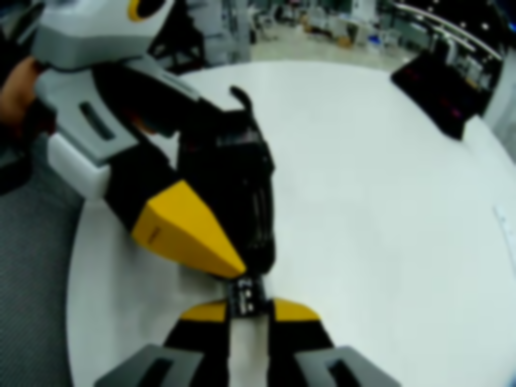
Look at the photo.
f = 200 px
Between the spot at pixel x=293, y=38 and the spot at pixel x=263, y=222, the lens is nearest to the spot at pixel x=263, y=222.
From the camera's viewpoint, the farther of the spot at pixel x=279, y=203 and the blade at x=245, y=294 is the spot at pixel x=279, y=203.
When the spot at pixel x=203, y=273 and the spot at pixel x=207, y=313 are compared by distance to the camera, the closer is the spot at pixel x=207, y=313.
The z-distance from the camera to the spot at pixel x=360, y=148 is 21.1 centimetres.
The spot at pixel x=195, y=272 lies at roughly 14.0 centimetres from the camera.
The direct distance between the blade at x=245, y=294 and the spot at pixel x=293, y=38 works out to 420.3 centimetres.
